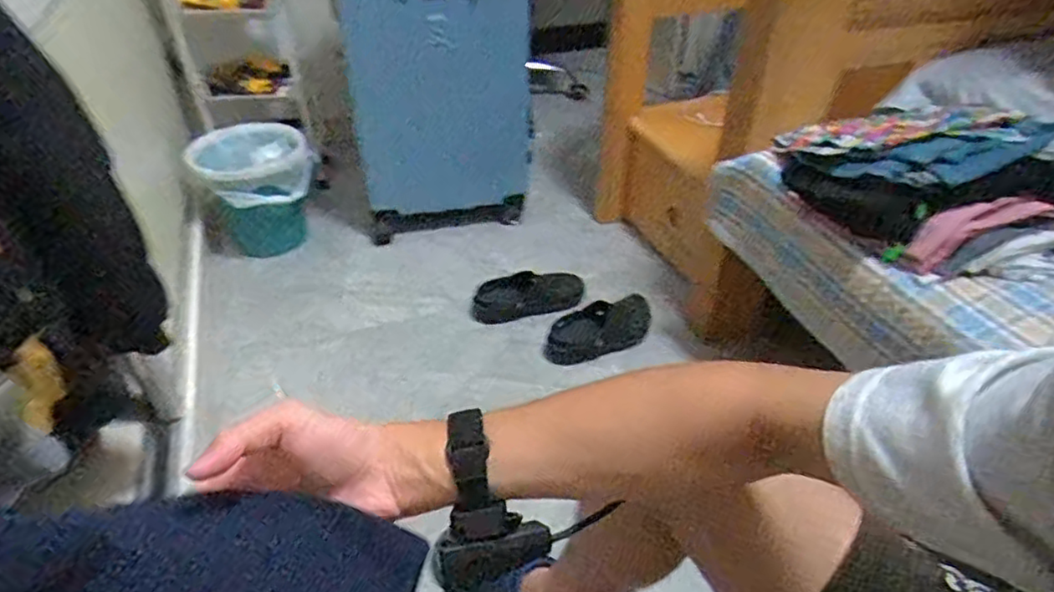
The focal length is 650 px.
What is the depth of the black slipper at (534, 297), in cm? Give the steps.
Edges: (471, 307), (584, 283)
True size across the view ~ 24.4 cm
Size in pixels = sqrt((584 - 471)**2 + (307 - 283)**2) = 116 px
Distance from the camera = focal length * true size / size in pixels = 650 * 24.4 / 116 = 136.7 cm
